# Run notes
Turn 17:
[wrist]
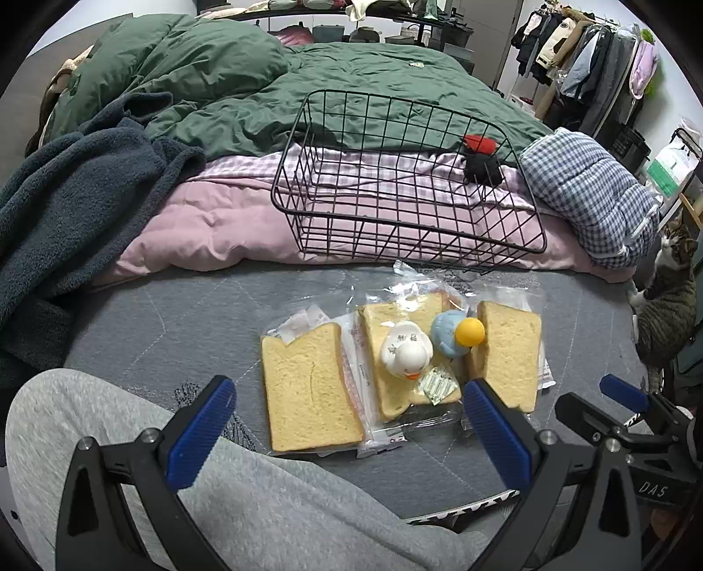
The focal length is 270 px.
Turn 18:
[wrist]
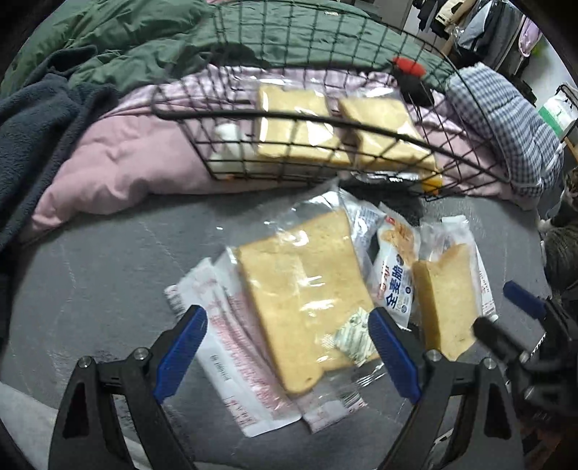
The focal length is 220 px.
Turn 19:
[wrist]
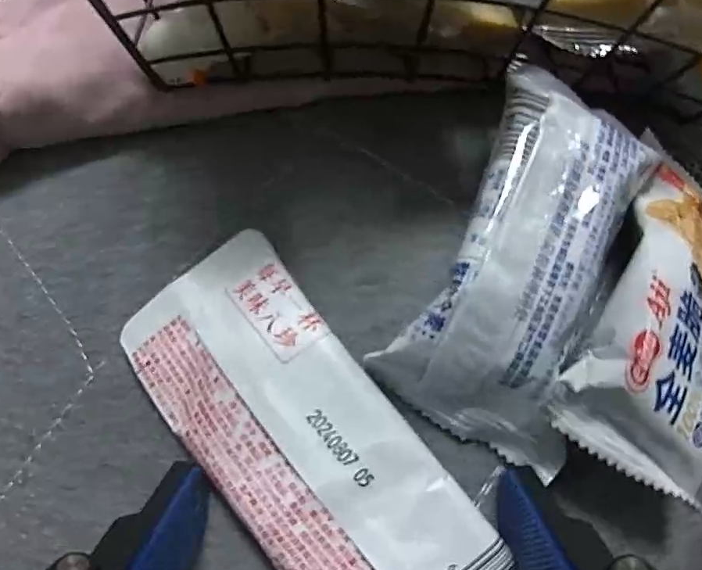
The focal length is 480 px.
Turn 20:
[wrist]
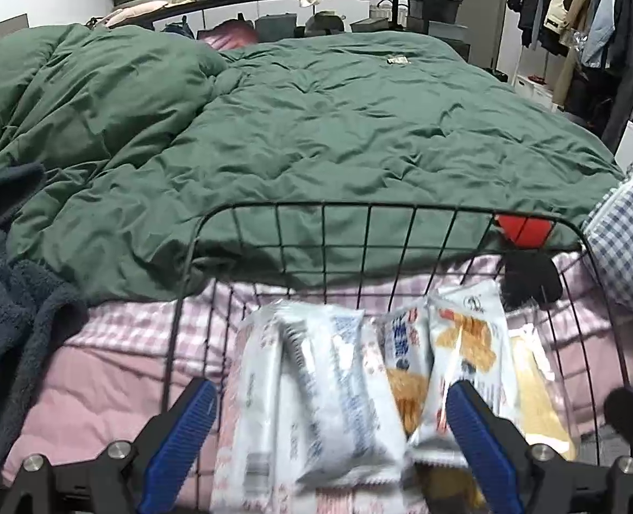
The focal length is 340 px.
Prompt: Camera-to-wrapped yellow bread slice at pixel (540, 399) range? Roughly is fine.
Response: 17 cm

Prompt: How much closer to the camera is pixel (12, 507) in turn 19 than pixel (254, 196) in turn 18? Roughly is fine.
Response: 10 cm

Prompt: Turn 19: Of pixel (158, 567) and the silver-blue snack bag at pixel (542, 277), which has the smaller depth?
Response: pixel (158, 567)

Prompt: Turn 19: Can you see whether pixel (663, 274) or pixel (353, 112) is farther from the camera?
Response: pixel (353, 112)

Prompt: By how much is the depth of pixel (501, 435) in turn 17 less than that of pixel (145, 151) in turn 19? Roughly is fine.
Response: 8 cm

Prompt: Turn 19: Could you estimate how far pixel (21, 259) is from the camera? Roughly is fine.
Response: 13 cm

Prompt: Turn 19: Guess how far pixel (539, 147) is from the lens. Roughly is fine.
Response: 10 cm

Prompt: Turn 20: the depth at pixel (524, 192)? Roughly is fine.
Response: 35 cm

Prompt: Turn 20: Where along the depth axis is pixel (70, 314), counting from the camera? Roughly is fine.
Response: 27 cm

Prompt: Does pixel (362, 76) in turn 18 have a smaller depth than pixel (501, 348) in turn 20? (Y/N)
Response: N

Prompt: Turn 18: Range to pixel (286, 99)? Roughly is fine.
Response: 18 cm

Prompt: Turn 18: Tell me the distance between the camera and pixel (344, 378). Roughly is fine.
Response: 15 cm

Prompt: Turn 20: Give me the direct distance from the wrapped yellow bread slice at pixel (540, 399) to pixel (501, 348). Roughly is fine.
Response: 5 cm

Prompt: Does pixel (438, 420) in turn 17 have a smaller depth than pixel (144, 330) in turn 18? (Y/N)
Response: N

